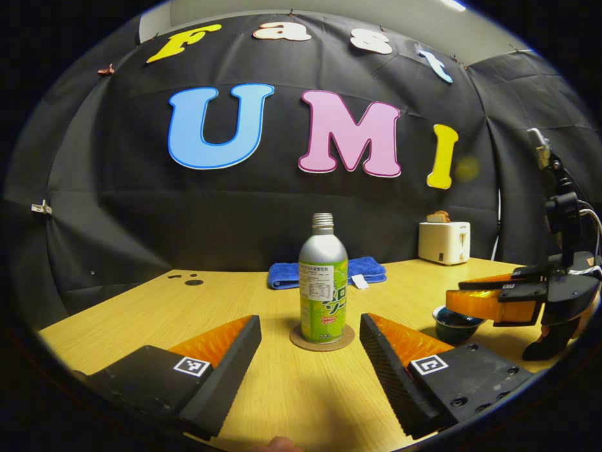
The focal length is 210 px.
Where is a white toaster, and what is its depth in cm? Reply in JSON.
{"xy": [443, 237], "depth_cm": 67.8}
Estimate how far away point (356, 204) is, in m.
0.681
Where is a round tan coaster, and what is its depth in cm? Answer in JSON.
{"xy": [317, 347], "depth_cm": 24.8}
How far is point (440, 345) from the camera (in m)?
0.082
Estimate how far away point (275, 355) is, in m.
0.229
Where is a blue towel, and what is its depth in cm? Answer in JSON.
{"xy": [282, 278], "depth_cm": 52.9}
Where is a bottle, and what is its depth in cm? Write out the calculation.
Pixel: (322, 256)
Edges: (299, 278), (347, 278)
Apparent span = 347 − 299 = 48 px
True span ≈ 6.3 cm
Distance = focal length × true span ÷ apparent span = 210 × 6.3 ÷ 48 = 27.6 cm
